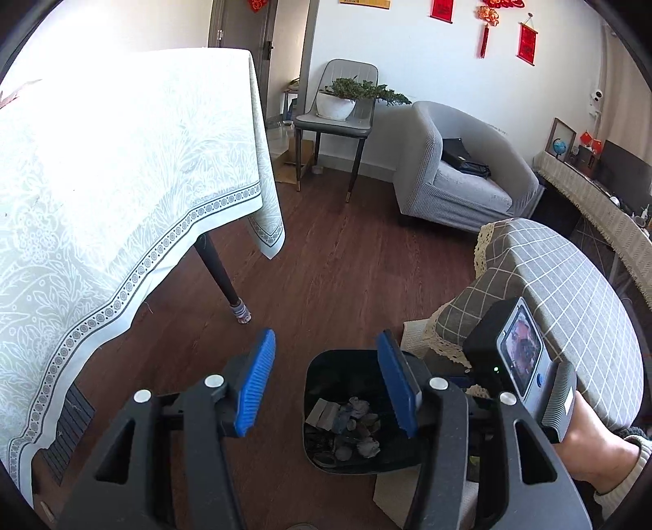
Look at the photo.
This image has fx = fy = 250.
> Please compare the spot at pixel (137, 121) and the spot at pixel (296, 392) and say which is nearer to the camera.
The spot at pixel (137, 121)
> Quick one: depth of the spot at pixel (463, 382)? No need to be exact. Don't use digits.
Twenty-three centimetres
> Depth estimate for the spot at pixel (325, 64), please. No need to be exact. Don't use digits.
One hundred twenty-three centimetres
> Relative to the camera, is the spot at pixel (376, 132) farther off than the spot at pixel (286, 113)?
No
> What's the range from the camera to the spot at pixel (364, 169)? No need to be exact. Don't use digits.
One hundred sixty-seven centimetres
